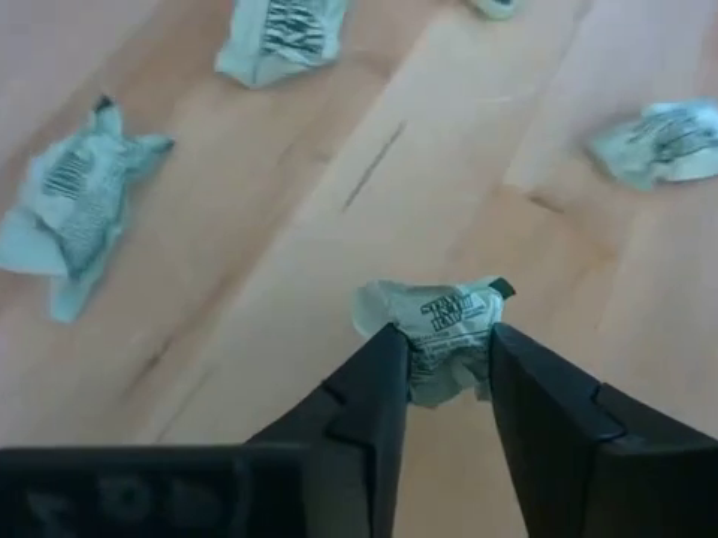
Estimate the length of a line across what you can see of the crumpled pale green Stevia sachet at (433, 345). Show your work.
Physical size ≈ 2.5 cm
Edge pixels: (431, 286), (435, 405)
Apparent size = √((435 − 431)² + (405 − 286)²) = 119 px
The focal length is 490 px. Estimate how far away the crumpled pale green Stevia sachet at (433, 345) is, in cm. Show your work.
Distance = focal length × physical size ÷ apparent size = 490 × 2.5 ÷ 119 = 10.3 cm
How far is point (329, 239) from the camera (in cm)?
13.3
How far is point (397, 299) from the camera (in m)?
0.106
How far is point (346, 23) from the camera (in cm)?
16.0
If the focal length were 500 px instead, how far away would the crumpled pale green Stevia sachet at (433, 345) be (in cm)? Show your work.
Distance = focal length × physical size ÷ apparent size = 500 × 2.5 ÷ 119 = 10.5 cm
